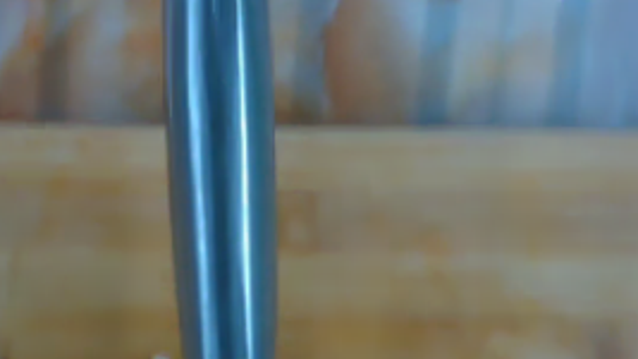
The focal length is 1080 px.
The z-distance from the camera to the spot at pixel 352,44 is 34.3 cm.
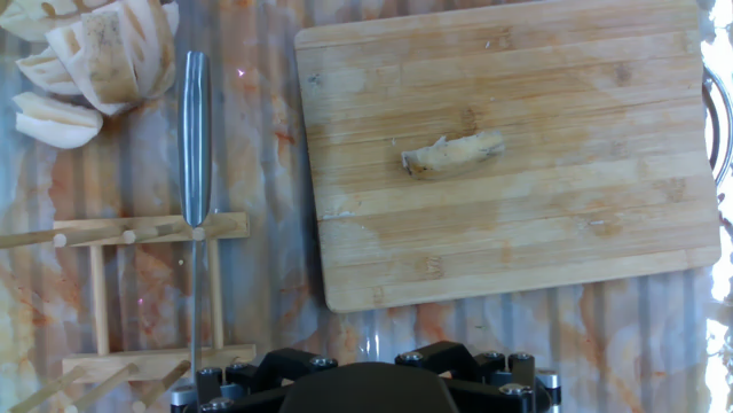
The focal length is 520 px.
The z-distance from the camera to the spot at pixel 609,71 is 43.5 cm.
